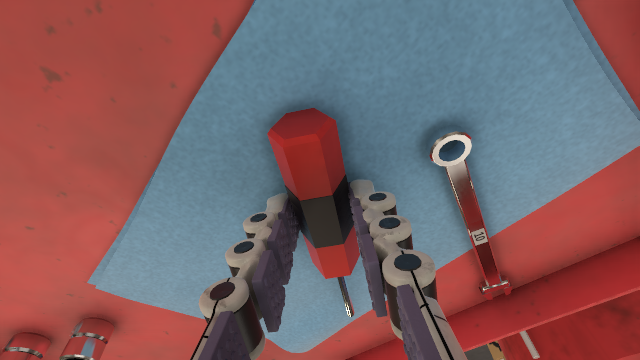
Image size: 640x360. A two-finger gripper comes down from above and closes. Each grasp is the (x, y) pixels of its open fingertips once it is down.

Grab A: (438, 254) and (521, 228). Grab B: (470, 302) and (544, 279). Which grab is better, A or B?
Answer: A

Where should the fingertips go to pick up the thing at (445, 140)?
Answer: [[449, 239], [502, 220]]

